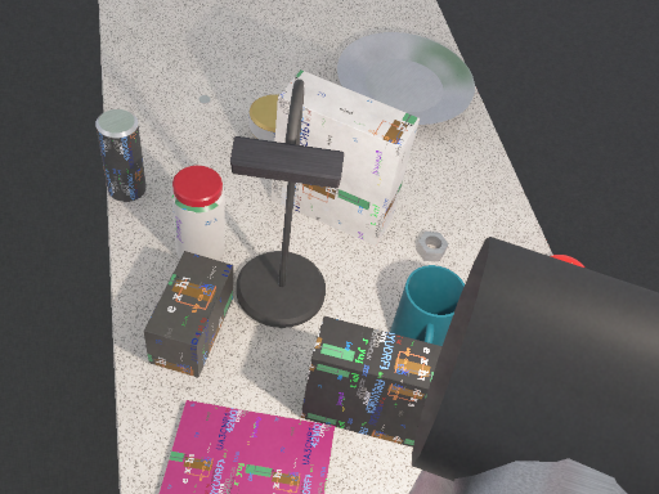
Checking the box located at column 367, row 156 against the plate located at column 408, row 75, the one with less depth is the box.
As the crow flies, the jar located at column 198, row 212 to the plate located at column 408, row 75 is 55.6cm.
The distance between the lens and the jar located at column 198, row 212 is 92.9cm.
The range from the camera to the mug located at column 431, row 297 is 97.7cm.
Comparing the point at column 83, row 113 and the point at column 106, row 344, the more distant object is the point at column 83, row 113.
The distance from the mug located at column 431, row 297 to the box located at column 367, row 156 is 20.2cm.
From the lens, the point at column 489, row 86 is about 247.5cm away.
